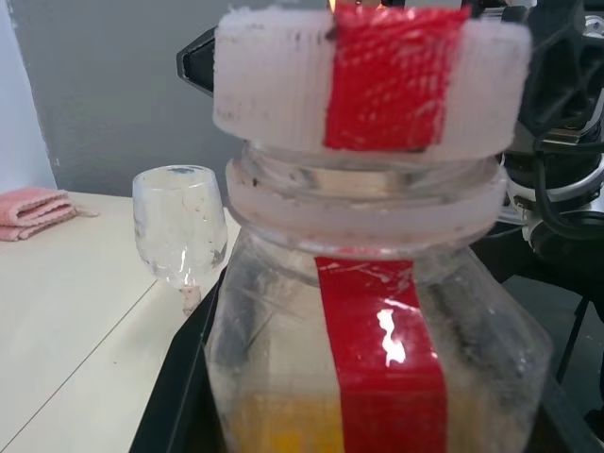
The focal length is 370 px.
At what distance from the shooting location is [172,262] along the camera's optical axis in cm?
27.0

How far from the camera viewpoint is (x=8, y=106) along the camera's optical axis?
676 millimetres

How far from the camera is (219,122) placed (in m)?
0.073

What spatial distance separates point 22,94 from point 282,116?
0.872 m

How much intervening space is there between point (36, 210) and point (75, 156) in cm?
25.3

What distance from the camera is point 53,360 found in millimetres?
332

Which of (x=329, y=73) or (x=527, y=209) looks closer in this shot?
(x=329, y=73)

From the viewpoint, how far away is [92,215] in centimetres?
62.4

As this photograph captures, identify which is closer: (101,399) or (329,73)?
(329,73)

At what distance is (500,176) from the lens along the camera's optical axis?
0.072 meters

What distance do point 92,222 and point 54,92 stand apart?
318mm

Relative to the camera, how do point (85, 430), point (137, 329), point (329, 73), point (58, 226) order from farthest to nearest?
point (58, 226), point (137, 329), point (85, 430), point (329, 73)

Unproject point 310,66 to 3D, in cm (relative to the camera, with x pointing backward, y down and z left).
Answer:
(-6.1, -2.7, -0.1)

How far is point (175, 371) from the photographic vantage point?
2.47 inches

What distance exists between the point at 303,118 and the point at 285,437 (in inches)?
2.14

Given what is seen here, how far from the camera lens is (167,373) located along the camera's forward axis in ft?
0.206

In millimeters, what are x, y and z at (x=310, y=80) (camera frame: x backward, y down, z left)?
(-61, -24, -1)
